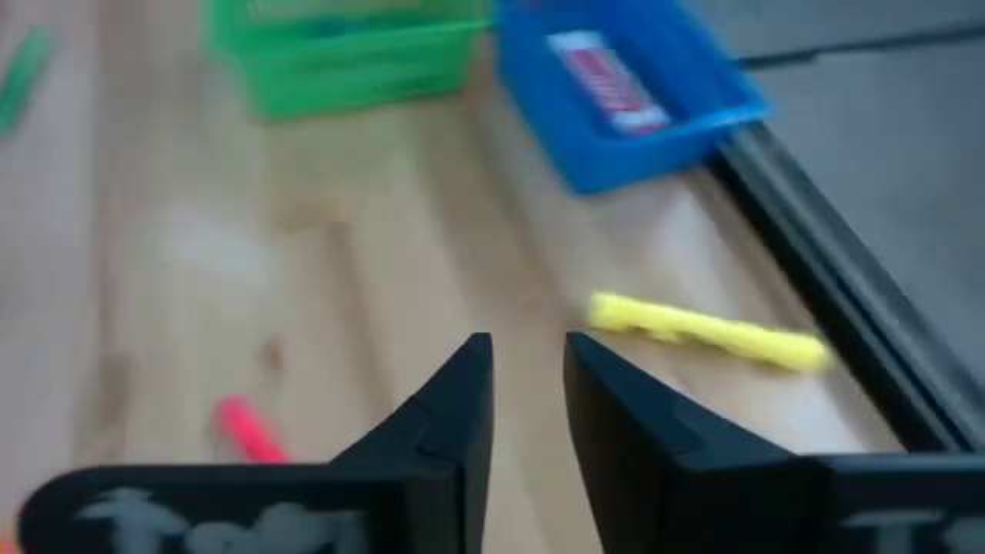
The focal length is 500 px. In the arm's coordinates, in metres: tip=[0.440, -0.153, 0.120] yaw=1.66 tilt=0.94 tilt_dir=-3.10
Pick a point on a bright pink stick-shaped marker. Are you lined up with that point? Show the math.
Bright pink stick-shaped marker: pixel (240, 420)
Going straight down, the gripper lands at: (495, 476)
Error right in the picture ~ -0.110 m
Error up in the picture ~ 0.019 m
Picture right, in the arm's axes = (cos(yaw), sin(yaw)) = (cos(1.66), sin(1.66)) = (-0.089, 0.996)
Picture up, in the arm's axes = (-sin(yaw), cos(yaw)) = (-0.996, -0.089)
Move = error right * picture right + error up * picture up = -0.110 * (-0.089, 0.996) + 0.019 * (-0.996, -0.089) = (-0.009, -0.111) m
New position = tip + move = (0.440, -0.153) + (-0.009, -0.111) = (0.431, -0.264) m
Distance to move = sqrt((-0.009)**2 + (-0.111)**2) = 0.111 m
Lined up (within 0.02 m)? 0.111 >= 0.02, so no
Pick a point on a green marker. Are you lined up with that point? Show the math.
Green marker: pixel (33, 54)
Going straight down, the gripper lands at: (495, 476)
Error right in the picture ~ -0.287 m
Error up in the picture ~ 0.235 m
Picture right, in the arm's axes = (cos(yaw), sin(yaw)) = (cos(1.66), sin(1.66)) = (-0.089, 0.996)
Picture up, in the arm's axes = (-sin(yaw), cos(yaw)) = (-0.996, -0.089)
Move = error right * picture right + error up * picture up = -0.287 * (-0.089, 0.996) + 0.235 * (-0.996, -0.089) = (-0.209, -0.307) m
New position = tip + move = (0.440, -0.153) + (-0.209, -0.307) = (0.231, -0.460) m
Distance to move = sqrt((-0.209)**2 + (-0.307)**2) = 0.371 m
Lined up (within 0.02 m)? 0.371 >= 0.02, so no
